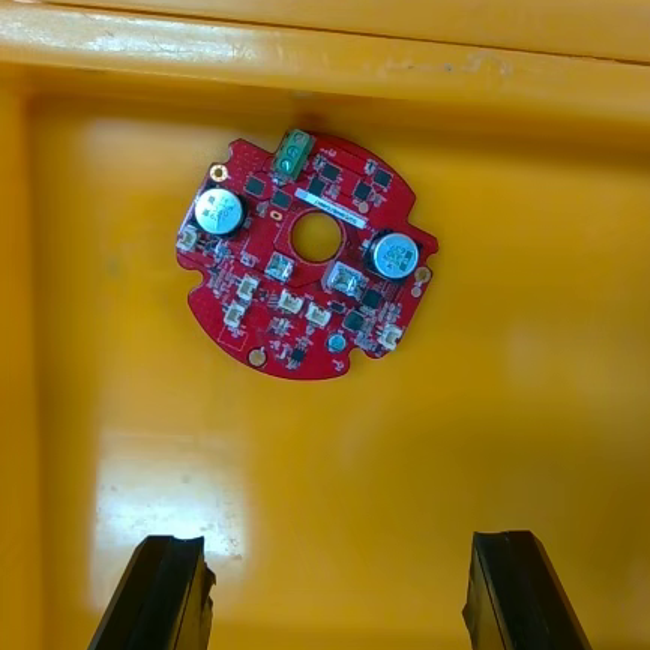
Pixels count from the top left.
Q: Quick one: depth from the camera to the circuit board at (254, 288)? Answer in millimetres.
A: Somewhere near 213 millimetres.
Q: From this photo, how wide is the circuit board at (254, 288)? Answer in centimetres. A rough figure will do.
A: Around 9 centimetres across.
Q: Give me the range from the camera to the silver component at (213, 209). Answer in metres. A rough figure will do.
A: Maybe 0.20 metres.
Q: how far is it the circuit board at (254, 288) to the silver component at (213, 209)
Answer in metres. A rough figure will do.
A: Roughly 0.03 metres.
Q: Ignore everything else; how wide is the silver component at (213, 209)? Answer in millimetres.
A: About 16 millimetres across.
